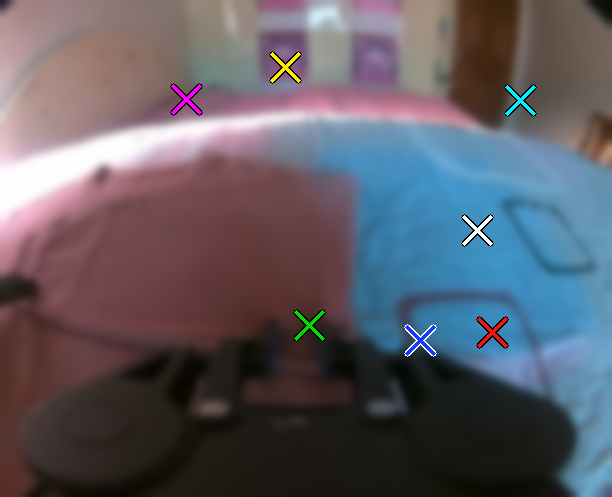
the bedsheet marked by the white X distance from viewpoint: 22.9 centimetres
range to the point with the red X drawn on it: 15.9 centimetres
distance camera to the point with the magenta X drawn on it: 161.7 centimetres
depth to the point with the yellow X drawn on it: 201.1 centimetres
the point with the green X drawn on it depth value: 15.7 centimetres
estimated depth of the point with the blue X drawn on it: 16.2 centimetres
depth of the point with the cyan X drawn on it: 207.9 centimetres
